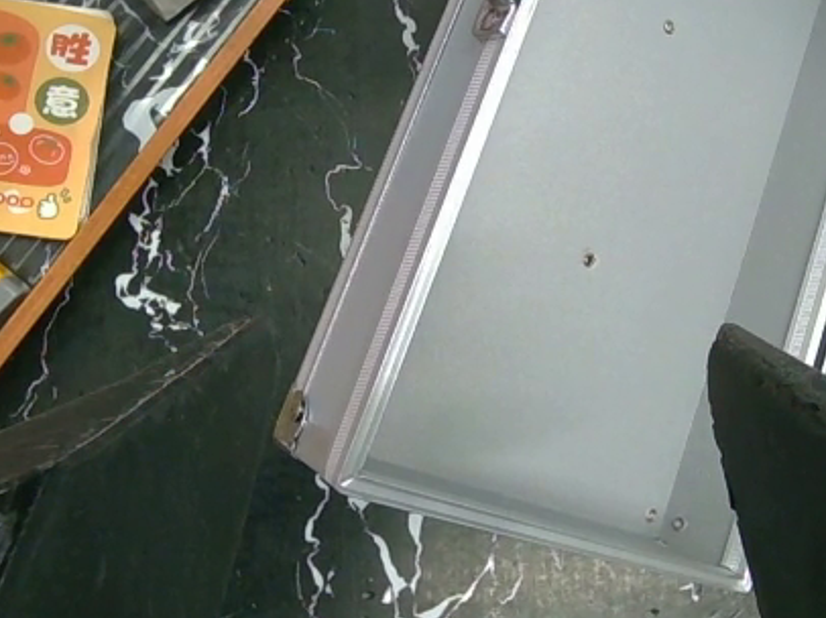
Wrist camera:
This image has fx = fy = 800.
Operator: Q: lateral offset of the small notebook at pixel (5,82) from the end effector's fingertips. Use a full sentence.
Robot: For the fingers to line up with the small notebook at pixel (5,82), the hand should shift 218 millimeters left.
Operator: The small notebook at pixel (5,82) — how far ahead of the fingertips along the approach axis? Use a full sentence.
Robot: To be level with the small notebook at pixel (5,82), the gripper must still advance 196 millimeters.
